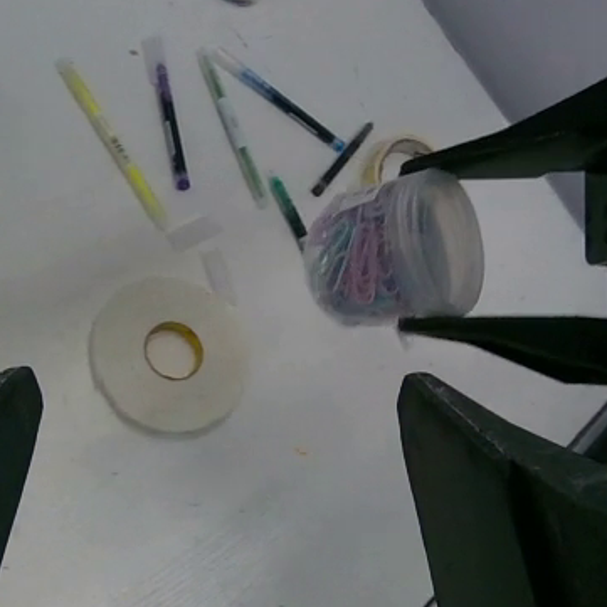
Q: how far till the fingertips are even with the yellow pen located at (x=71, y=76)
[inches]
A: Approximately 14.6 inches.
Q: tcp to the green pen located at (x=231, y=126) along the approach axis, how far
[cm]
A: 38.6 centimeters from the fingertips.
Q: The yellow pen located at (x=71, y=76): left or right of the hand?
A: Left, no doubt.
